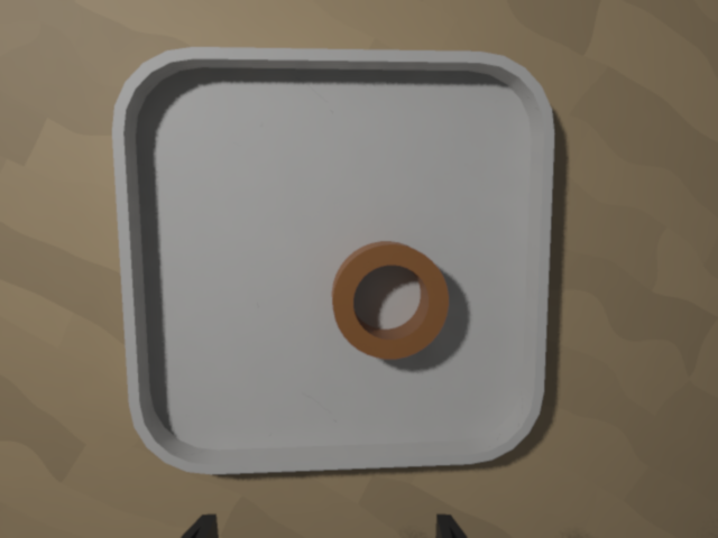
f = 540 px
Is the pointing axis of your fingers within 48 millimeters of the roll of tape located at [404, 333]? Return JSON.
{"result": true}
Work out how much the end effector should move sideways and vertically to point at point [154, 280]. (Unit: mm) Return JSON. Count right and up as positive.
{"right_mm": -82, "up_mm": 39}
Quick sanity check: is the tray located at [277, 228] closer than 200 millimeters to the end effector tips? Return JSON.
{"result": true}
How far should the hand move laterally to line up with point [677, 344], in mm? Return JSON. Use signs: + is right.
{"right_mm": 163}
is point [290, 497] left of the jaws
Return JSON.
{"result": true}
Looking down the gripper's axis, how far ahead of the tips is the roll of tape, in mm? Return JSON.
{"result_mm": 93}
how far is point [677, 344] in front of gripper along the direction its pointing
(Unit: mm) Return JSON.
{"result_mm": 119}
